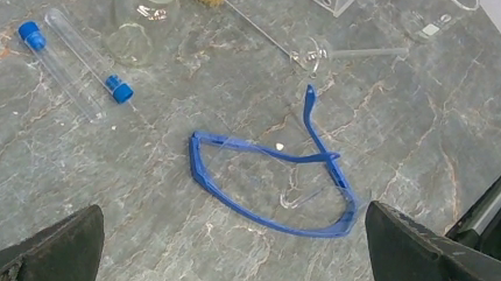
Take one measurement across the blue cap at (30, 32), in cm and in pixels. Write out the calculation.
Real span ≈ 1.9 cm
Endpoints: (25, 23), (39, 49)
Apparent span = sqrt((39 - 25)^2 + (49 - 23)^2) = 30 px
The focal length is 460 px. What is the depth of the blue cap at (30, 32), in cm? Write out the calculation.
Distance from the camera = focal length * real span / apparent span = 460 * 1.9 / 30 = 29.1 cm
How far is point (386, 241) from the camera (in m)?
0.129
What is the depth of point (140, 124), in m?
0.330
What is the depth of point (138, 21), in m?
0.307
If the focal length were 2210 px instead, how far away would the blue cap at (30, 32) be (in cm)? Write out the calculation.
Distance from the camera = focal length * real span / apparent span = 2210 * 1.9 / 30 = 140.0 cm
